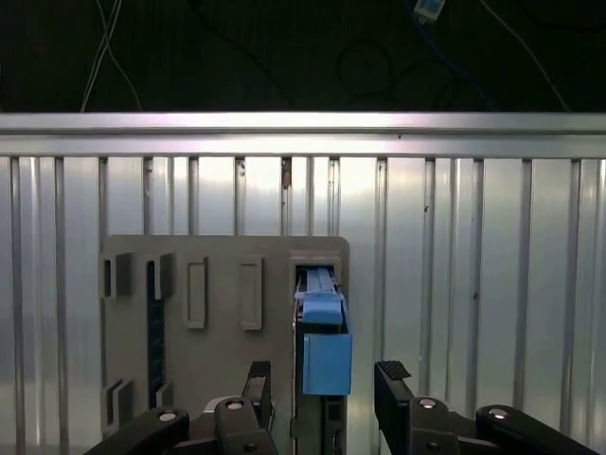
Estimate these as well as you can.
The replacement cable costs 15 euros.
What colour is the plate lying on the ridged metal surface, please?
Grey
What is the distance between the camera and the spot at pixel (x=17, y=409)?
That's 33.8 cm.
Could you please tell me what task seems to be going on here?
A gripper seems to be handling or approaching a part mounted on a plate.
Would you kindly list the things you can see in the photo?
Gripper fingers, plate with slots, blue part, ridged metal surface, cables
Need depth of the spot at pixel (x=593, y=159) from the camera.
Its depth is about 30.7 cm.
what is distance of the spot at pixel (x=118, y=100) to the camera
Looks like 114.1 cm.
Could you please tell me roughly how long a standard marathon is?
About 42 kilometres
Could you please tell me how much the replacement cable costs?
The replacement cable costs 15 euros.
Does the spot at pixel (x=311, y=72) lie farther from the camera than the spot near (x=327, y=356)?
yes
